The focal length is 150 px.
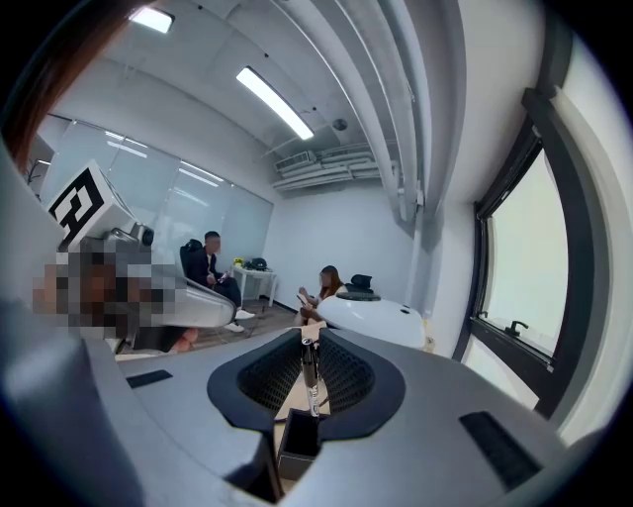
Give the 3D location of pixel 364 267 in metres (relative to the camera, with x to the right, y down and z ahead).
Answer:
(0.782, 0.208, 2.294)

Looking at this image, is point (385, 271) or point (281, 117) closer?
point (281, 117)

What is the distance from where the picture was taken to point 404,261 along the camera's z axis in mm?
2010

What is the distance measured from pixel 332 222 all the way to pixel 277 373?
2.731 meters

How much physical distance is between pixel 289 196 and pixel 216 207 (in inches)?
63.84

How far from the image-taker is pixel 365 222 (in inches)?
94.23

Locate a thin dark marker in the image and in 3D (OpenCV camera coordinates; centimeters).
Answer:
[310, 374], at (-0.4, 9.4, 9.8)

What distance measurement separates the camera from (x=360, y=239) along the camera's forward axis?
2397 millimetres

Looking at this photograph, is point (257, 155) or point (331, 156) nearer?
point (331, 156)

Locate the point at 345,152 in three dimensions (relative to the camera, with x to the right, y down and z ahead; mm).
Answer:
(528, -1754, 2265)

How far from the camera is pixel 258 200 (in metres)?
3.105

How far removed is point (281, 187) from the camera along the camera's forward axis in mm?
3125

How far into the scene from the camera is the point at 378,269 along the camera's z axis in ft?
7.163

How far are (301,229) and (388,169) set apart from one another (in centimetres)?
213.6

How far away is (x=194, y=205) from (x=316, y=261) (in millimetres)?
2451

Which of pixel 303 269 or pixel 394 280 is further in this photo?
pixel 303 269

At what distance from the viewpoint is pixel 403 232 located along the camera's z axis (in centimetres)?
207.0

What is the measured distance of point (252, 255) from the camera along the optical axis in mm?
3222
